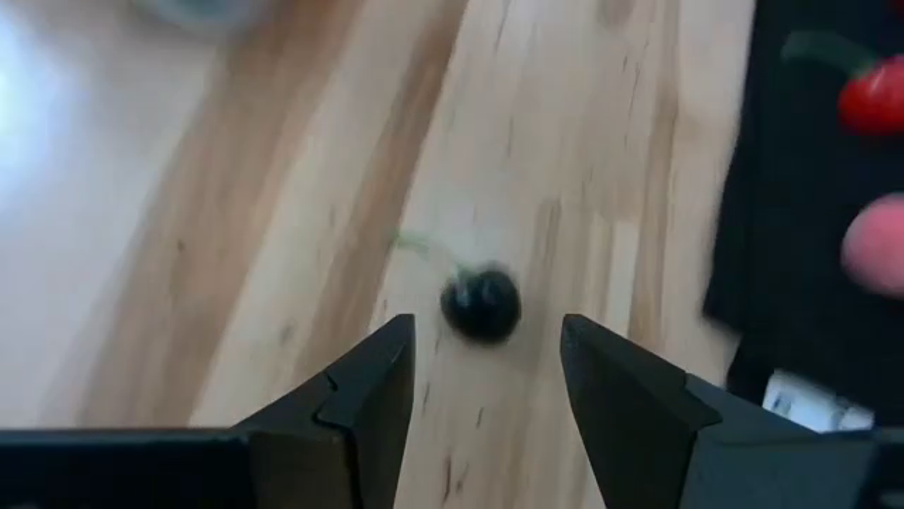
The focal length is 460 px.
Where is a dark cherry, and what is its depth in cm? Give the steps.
Location: (482, 299)
Opposite edges: (441, 306), (520, 306)
Span in pixels = 520 - 441 = 79 px
Actual span ≈ 2.7 cm
Depth = focal length * actual span / span in pixels = 460 * 2.7 / 79 = 15.7 cm
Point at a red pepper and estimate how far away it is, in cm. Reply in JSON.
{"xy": [870, 99], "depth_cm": 18.6}
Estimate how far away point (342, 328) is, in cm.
15.5
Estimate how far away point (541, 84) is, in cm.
19.4
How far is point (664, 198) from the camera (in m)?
0.182
